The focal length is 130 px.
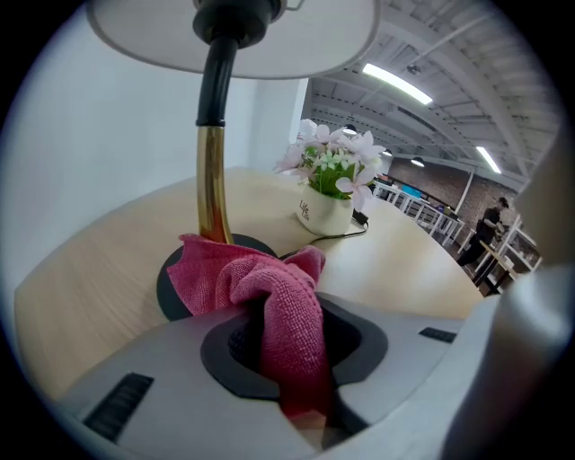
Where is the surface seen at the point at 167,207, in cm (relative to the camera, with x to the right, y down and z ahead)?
(-27.3, -4.7, 24.3)

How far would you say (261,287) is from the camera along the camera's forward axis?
7.6 centimetres

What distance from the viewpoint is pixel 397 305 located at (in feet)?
0.465

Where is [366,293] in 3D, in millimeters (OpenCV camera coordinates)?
(105, 89, 158)

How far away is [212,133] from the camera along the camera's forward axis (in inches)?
2.40

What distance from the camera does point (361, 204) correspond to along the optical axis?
0.613 feet

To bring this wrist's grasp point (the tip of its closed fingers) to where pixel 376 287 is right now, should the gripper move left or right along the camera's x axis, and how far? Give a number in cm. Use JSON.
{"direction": "right", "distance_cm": 12.1}

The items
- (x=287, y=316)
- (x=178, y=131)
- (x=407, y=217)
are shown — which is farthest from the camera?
(x=407, y=217)

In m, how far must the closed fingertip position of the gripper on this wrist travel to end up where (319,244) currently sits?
0.137

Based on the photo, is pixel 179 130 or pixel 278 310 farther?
pixel 179 130

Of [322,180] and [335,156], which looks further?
[322,180]

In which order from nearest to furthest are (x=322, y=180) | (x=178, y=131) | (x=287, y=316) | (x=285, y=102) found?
(x=287, y=316) < (x=322, y=180) < (x=178, y=131) < (x=285, y=102)

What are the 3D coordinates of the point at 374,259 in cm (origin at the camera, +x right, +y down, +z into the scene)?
(16.1, 5.9, 22.6)

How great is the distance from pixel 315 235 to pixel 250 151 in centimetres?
96.3

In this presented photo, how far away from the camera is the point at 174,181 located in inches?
14.96

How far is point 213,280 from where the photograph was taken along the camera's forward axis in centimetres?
9.8

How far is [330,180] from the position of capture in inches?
7.93

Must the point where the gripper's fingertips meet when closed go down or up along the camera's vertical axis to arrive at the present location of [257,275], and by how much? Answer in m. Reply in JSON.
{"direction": "up", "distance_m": 0.024}

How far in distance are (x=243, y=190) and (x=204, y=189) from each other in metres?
0.361

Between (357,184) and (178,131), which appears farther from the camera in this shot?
(178,131)

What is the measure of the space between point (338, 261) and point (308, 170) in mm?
155

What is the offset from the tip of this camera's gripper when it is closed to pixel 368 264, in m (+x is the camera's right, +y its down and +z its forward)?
(0.131, 0.010, 0.100)

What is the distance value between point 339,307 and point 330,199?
7.53 inches

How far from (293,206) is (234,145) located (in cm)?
63.5

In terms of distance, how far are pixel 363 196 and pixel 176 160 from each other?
1.846 ft

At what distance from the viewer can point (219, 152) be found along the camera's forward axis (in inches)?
2.77

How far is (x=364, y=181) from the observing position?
184 mm
